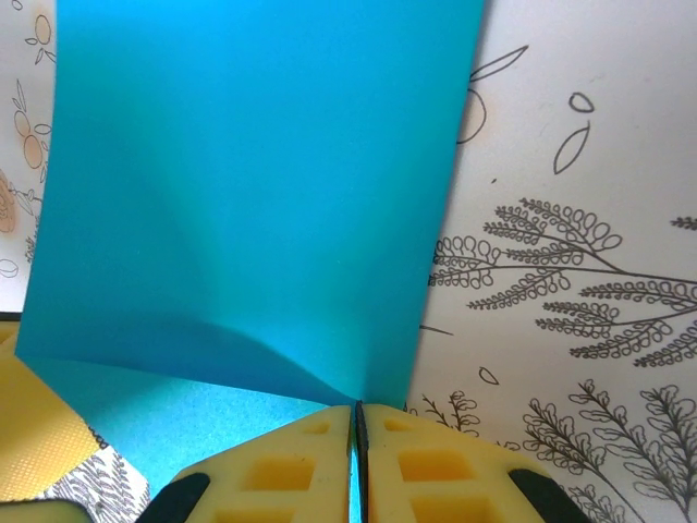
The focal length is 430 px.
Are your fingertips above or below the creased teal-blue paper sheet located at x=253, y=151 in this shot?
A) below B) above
A) below
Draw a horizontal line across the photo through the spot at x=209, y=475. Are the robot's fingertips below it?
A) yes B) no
B) no
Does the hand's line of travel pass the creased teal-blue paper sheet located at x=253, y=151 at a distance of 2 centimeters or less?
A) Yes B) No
B) No
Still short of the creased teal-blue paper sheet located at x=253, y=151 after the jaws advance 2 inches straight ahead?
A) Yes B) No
B) No
